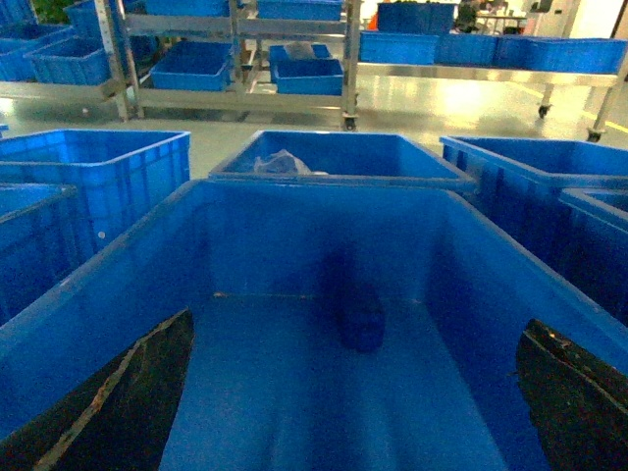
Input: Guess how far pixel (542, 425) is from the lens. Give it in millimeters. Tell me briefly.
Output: Somewhere near 91 mm.
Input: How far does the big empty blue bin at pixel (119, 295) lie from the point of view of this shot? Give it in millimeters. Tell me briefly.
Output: Approximately 283 mm.
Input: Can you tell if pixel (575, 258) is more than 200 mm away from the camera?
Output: yes
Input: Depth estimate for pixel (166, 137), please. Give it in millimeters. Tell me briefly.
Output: About 937 mm.
